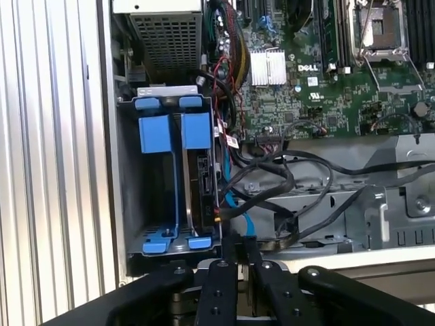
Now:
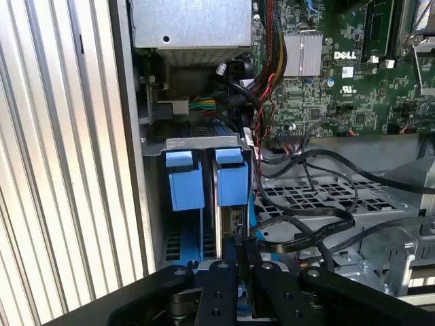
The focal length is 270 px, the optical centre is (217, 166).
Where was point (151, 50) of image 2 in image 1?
[127, 22]
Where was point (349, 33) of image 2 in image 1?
[308, 51]
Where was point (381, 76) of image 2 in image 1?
[344, 84]
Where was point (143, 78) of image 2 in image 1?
[122, 50]
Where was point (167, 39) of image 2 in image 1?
[137, 7]
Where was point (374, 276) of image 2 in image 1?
[359, 248]
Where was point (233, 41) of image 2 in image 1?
[188, 8]
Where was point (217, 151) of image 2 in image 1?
[180, 99]
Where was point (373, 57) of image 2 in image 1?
[330, 65]
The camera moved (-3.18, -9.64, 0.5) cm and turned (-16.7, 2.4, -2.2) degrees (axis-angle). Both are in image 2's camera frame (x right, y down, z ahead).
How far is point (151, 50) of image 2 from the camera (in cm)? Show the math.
Match in image 1: (127, 22)
Lens distortion: small
With the camera's turn undone = (127, 22) rotated by (16.7, -2.4, 2.2) degrees = (99, -111)
Shift in y = -111 - 50 = -161 px
Pixels from centre = -111 - 166 = -277 px
Depth = (focal length · move down - pixels from centre · move ahead) / shift = (270 · (-9.64) - (-277) · 0.5) / (-161) = (-2602.8 - (-138.5)) / (-161) = -2464.3 / (-161) = 15.3 cm
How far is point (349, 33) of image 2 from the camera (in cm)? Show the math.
Match in image 1: (308, 51)
Lens distortion: small
With the camera's turn undone = (308, 51) rotated by (16.7, -2.4, 2.2) degrees = (318, -51)
Shift in y = -51 - 33 = -84 px
Pixels from centre = -51 - 166 = -217 px
Depth = (focal length · move down - pixels from centre · move ahead) / shift = (270 · (-9.64) - (-217) · 0.5) / (-84) = (-2602.8 - (-108.5)) / (-84) = -2494.3 / (-84) = 29.7 cm
